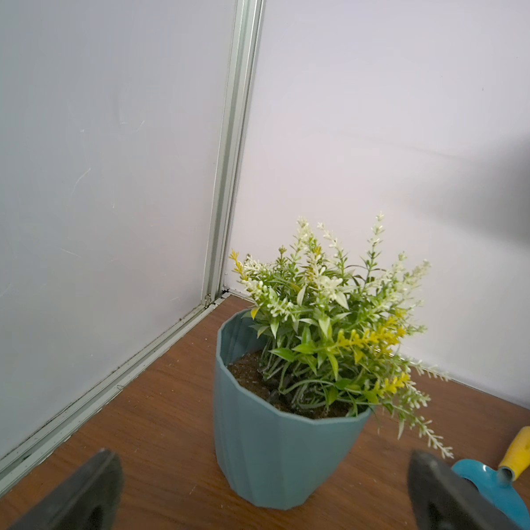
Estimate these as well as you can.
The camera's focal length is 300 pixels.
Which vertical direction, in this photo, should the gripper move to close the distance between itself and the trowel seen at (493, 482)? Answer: Down
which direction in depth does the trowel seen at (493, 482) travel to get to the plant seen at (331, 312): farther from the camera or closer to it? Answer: Closer
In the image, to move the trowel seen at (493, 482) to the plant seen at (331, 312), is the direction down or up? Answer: Up
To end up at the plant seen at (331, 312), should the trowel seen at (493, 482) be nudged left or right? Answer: Left
